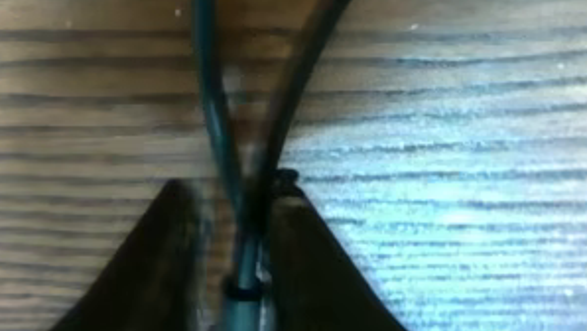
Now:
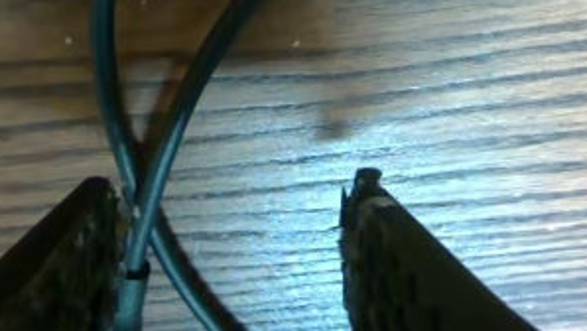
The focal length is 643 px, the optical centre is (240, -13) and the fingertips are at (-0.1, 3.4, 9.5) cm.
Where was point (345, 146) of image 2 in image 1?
[457, 137]
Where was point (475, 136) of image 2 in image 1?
out of view
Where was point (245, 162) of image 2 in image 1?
[349, 147]
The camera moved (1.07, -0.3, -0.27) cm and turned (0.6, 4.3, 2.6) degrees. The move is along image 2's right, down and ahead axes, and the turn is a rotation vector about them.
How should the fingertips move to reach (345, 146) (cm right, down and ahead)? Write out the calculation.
Same point in image 1: (457, 137)
Lens distortion: small
Corrected for the turn = (457, 137) rotated by (-0.6, -4.3, -2.6) degrees = (411, 132)
Shift in x = 411 - 345 = 66 px
Pixels from centre = 411 - 240 = 171 px
Depth = (focal length * move right - pixels from centre * move ahead) / shift = (643 * 1.07 - 171 * (-0.27)) / 66 = (688.01 - (-46.17)) / 66 = 734.18 / 66 = 11.1 cm
Right of the camera = (x - centre x) * depth / focal length = (345 - 240) * 11.1 / 643 = 1.8 cm
Down from the camera = (y - centre y) * depth / focal length = (146 - (-13)) * 11.1 / 643 = 2.7 cm
From the fingertips = (right, down, depth) - fingertips = (1.8, 2.7, 11.1) - (-0.1, 3.4, 9.5) = (1.9, -0.7, 1.6) cm
If I closed now, would that point be between the fingertips? no
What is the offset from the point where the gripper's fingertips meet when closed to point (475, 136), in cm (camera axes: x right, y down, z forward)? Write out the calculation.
Same point in image 1: out of view, so can't triangulate
Estimated depth: about 10.8 cm
Right of the camera = (x - centre x) * depth / focal length = (475 - 240) * 10.8 / 643 = 3.9 cm
Down from the camera = (y - centre y) * depth / focal length = (136 - (-13)) * 10.8 / 643 = 2.5 cm
From the fingertips = (right, down, depth) - fingertips = (3.9, 2.5, 10.8) - (-0.1, 3.4, 9.5) = (4.0, -0.9, 1.3) cm
If I closed now, would that point be between the fingertips? no
